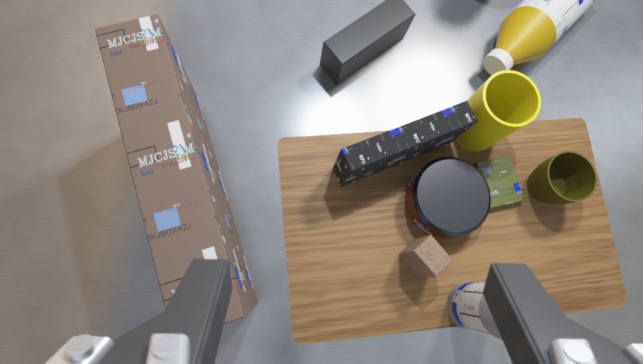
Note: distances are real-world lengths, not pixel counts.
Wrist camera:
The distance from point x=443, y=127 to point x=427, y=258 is 12.9 centimeters.
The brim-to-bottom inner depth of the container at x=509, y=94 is 8.7 centimeters.
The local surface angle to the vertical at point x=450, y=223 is 90 degrees.
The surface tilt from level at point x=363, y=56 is 90 degrees.
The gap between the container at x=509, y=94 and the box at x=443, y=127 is 0.5 centimeters.
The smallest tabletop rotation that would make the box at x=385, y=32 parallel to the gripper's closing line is 39 degrees.
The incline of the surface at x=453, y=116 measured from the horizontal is 0 degrees.
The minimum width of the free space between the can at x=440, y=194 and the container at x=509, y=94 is 2.5 centimeters.
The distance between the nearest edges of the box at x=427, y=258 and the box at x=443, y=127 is 8.4 centimeters.
